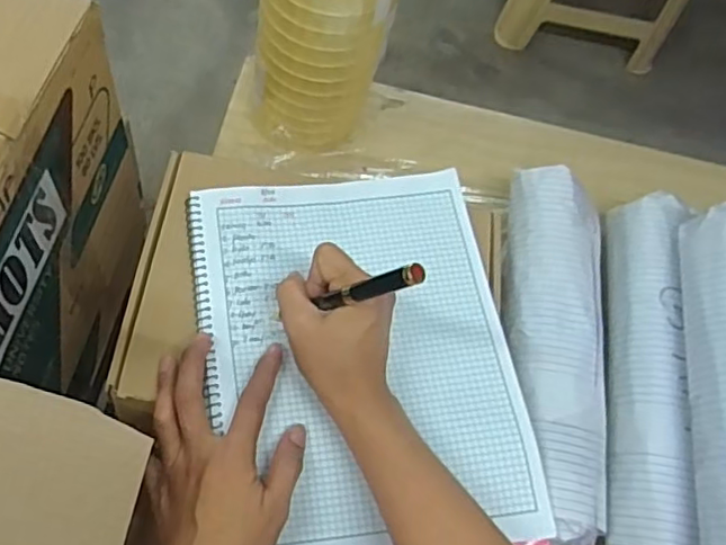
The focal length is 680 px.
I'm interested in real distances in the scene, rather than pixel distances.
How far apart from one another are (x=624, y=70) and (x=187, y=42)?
4.447ft

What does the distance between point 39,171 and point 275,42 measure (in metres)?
0.217

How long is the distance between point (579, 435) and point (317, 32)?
0.363 m

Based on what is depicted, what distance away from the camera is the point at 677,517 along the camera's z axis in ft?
1.738

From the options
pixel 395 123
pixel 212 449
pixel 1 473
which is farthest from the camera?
pixel 395 123

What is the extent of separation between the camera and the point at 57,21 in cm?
44.7

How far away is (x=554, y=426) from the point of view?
1.745 feet

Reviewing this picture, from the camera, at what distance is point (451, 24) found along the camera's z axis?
6.939 feet

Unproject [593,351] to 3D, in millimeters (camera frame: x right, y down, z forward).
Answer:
(178, 62, 571)

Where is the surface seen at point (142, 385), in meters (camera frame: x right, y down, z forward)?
(-0.159, 0.082, 0.474)

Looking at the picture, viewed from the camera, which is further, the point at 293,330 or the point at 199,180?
the point at 199,180

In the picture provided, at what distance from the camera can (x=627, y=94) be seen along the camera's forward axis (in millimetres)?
2232

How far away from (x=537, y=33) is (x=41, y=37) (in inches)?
77.38

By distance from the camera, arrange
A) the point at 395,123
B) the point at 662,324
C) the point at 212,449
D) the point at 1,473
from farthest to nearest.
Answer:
the point at 395,123 → the point at 662,324 → the point at 212,449 → the point at 1,473

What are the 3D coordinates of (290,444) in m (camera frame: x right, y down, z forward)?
(-0.050, 0.116, 0.460)

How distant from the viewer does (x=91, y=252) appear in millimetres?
619

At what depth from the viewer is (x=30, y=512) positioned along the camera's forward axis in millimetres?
346

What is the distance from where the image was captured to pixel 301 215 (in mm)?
545

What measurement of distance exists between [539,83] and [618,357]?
70.88 inches

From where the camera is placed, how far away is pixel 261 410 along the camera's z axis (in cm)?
46.3

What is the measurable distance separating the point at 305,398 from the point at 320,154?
265 mm

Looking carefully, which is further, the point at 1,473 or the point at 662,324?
the point at 662,324
